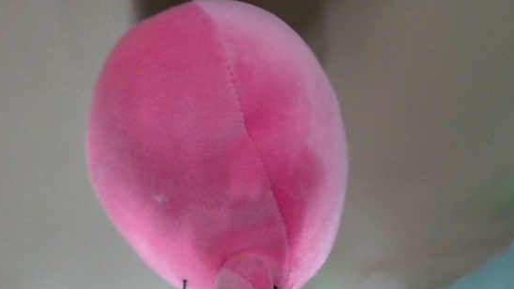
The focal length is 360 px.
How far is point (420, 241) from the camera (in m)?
0.703
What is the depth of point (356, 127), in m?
0.383
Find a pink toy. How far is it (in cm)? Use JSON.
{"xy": [217, 152], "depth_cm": 15.0}
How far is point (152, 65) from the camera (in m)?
0.159
